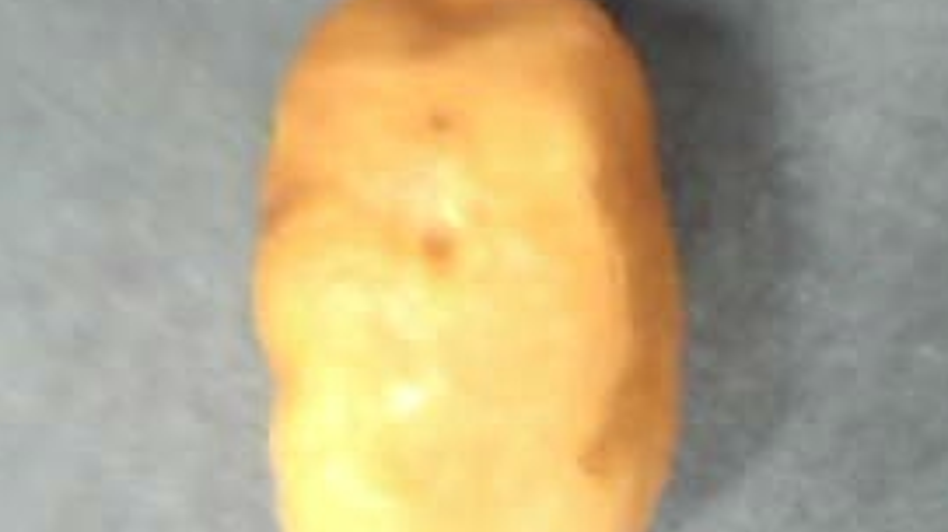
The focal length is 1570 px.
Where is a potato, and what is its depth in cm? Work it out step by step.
Position in the image: (467, 299)
Endpoints: (253, 304), (683, 304)
Span in pixels = 683 - 253 = 430 px
True span ≈ 5.9 cm
Depth = focal length × true span / span in pixels = 1570 × 5.9 / 430 = 21.5 cm
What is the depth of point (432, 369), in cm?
19.8
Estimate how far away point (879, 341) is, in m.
0.24
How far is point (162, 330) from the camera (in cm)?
26.6
